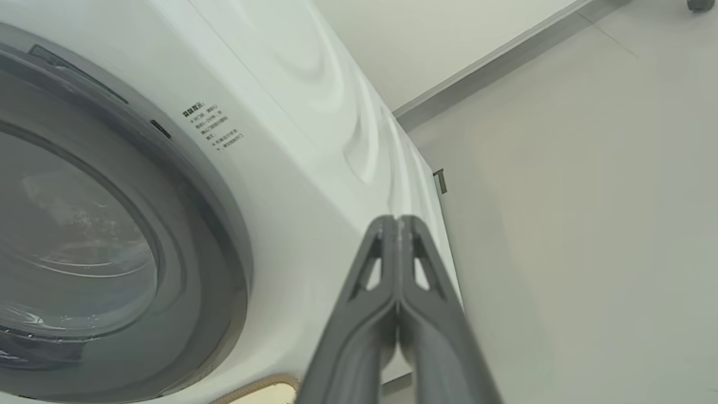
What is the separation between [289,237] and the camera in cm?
48.4

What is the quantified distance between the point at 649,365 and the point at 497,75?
86.8 cm

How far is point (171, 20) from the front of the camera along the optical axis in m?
0.371

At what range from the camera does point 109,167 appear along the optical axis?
0.415 meters

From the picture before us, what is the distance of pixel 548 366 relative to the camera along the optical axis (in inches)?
21.68

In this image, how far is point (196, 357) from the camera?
527mm

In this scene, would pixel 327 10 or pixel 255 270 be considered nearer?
pixel 255 270

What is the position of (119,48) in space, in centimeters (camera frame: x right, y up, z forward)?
(-18.9, 12.2, 37.9)

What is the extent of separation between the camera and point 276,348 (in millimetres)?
590

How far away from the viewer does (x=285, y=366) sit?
611 millimetres

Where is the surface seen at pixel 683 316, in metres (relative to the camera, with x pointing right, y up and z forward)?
(0.365, -0.128, 0.495)

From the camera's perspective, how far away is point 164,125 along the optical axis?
41.2 centimetres

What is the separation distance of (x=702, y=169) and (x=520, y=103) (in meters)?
0.460

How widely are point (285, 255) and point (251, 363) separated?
199 mm

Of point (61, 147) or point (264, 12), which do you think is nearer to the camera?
point (61, 147)

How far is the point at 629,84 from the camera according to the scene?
33.22 inches

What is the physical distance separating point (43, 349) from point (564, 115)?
3.024 feet

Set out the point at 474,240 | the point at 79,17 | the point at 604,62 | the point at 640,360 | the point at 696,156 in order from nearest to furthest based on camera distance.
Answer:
the point at 79,17
the point at 640,360
the point at 696,156
the point at 474,240
the point at 604,62

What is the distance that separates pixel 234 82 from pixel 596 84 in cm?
77.2

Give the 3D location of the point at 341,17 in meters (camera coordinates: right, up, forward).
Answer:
(-0.038, 0.404, 1.041)

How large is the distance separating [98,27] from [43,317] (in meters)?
0.397

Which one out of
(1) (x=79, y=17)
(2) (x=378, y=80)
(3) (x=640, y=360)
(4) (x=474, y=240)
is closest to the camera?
(1) (x=79, y=17)

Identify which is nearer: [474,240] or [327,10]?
[474,240]
